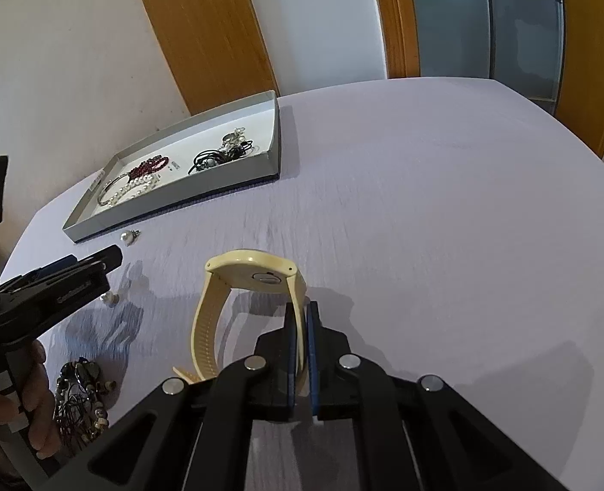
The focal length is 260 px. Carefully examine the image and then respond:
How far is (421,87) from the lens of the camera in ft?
1.038

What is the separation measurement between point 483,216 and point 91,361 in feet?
1.025

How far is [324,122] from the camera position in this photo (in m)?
0.282

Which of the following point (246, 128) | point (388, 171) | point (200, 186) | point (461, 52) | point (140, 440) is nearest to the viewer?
point (140, 440)

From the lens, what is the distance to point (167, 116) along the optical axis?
0.415 metres

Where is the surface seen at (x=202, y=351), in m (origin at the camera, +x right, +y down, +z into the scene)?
(-0.049, 0.052, 0.115)

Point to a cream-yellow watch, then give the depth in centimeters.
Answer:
[254,274], 11.9 centimeters

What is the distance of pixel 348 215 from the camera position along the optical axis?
179 millimetres

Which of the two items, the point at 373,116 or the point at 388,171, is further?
the point at 373,116

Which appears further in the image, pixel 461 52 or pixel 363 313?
pixel 461 52

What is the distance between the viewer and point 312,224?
0.595ft

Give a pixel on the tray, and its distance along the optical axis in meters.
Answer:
[173, 192], 0.223 meters

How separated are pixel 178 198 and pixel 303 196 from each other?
122mm

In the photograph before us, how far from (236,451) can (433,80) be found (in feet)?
1.619

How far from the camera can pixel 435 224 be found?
15.7cm

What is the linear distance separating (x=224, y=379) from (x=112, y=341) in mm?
150

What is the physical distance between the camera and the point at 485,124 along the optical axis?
8.89 inches

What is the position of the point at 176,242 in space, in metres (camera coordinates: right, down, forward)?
(-0.105, -0.003, 0.204)

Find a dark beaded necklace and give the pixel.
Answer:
[80,398]

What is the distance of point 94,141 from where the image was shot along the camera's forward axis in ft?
1.356
